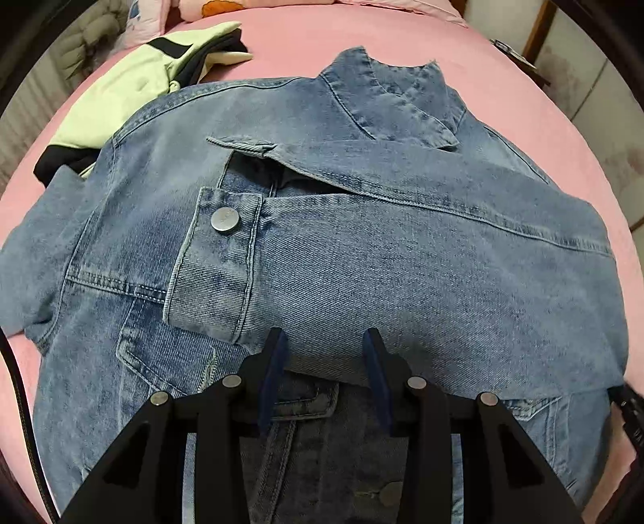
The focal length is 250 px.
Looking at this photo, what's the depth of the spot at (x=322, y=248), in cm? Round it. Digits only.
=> 14
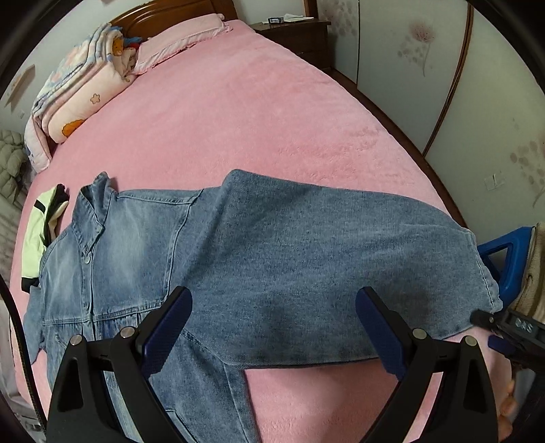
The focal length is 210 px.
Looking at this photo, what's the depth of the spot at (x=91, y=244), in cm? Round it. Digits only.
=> 29
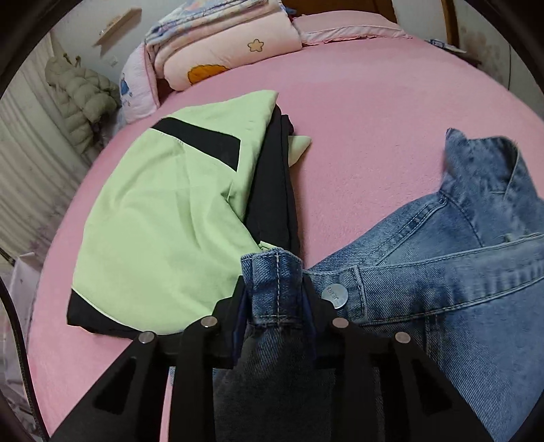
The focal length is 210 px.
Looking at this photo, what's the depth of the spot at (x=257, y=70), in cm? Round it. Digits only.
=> 55
